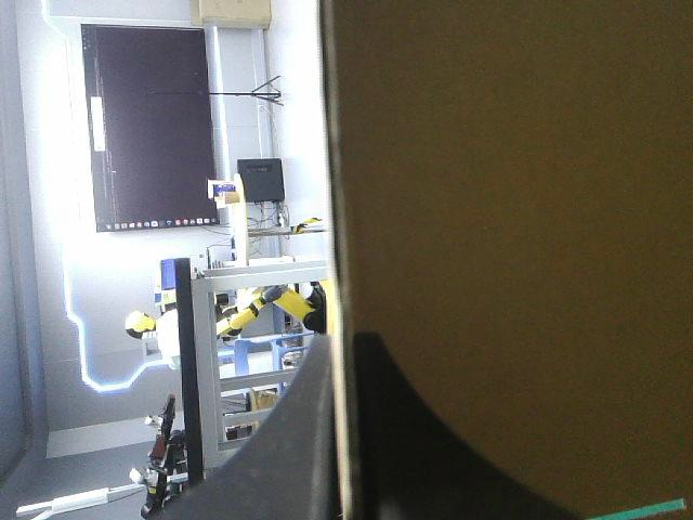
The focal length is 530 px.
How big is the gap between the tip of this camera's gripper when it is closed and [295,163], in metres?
4.51

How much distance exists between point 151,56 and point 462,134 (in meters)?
5.13

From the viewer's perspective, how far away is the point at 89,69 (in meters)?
4.63

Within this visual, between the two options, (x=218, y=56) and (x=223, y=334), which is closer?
(x=223, y=334)

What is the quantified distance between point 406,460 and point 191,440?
157.2cm

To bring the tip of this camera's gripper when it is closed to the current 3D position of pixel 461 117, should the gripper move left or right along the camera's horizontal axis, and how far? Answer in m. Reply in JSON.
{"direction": "right", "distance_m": 0.033}

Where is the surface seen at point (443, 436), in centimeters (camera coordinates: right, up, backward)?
(1.4, -2.9, -7.7)

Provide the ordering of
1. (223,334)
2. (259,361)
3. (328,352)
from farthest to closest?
(259,361), (223,334), (328,352)

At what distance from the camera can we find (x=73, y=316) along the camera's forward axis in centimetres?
469.7

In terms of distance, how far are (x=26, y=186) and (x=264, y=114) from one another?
2.12 m

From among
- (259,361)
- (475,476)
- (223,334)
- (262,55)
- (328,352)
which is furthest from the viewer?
(262,55)

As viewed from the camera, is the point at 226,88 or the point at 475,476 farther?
the point at 226,88

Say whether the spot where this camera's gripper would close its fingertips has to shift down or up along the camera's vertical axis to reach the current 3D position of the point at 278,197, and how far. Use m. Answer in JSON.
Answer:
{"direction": "up", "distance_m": 0.352}

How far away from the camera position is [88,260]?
15.471 feet

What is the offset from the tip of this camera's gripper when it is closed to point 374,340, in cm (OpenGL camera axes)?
(0.5, 0.9, 0.8)

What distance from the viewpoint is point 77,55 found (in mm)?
4657

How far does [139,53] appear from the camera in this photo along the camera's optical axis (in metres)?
4.72

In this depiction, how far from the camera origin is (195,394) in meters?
1.49

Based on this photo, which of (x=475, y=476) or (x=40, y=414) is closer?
(x=475, y=476)

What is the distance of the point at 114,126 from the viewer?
4659mm

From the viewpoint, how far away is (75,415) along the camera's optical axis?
15.645ft

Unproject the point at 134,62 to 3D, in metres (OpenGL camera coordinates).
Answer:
(-1.806, 1.494, -4.712)

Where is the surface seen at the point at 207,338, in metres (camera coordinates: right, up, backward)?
(-0.374, -0.293, -1.495)

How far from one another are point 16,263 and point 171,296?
303.9cm

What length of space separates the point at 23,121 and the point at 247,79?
1921mm

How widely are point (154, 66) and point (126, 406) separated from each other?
3039 mm

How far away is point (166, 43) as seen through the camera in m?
4.77
